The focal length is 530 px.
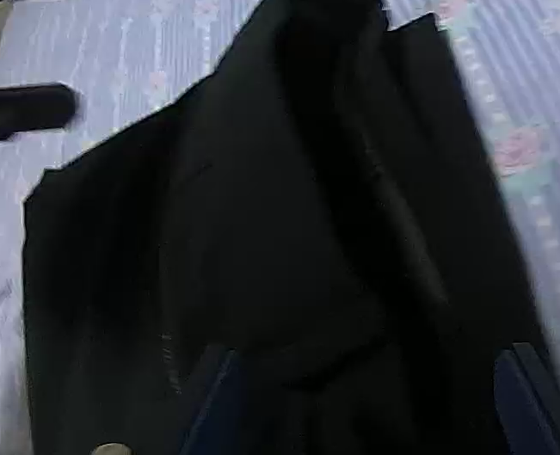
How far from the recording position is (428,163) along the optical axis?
7.78 inches

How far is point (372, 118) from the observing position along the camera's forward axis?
0.21 meters

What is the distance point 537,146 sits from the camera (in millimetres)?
184

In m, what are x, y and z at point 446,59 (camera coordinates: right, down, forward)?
(0.074, -0.076, 0.220)

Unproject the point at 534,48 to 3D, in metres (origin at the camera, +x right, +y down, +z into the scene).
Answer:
(0.106, -0.076, 0.195)

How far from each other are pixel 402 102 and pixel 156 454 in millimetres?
177

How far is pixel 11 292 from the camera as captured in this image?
48.4 cm

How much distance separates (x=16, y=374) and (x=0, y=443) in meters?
0.08

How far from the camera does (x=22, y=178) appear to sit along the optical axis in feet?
1.85

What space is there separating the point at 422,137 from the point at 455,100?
25 mm

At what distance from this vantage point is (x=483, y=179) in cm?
19.2

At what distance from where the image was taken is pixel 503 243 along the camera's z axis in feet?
0.59

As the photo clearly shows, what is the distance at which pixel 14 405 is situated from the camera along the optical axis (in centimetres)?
41.9

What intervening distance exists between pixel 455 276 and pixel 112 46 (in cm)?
45.0

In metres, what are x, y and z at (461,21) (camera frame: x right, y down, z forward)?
(0.083, -0.097, 0.224)

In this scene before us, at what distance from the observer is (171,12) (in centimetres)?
43.3
